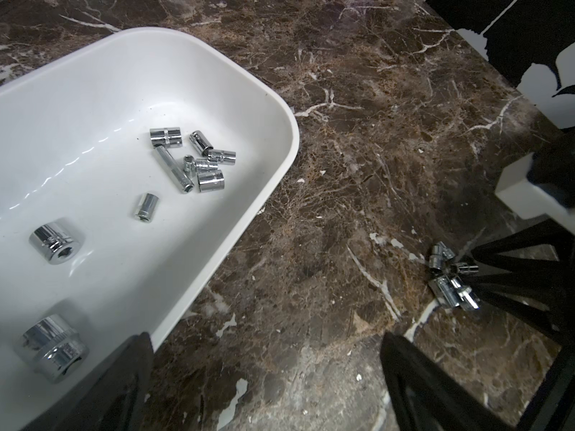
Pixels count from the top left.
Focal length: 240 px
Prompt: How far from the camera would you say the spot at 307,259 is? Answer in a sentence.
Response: Its depth is about 217 millimeters.

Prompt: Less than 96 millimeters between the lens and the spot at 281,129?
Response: Nope.

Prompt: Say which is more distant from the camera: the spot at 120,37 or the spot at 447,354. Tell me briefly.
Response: the spot at 447,354

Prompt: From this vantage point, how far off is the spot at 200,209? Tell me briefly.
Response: Approximately 201 millimeters.

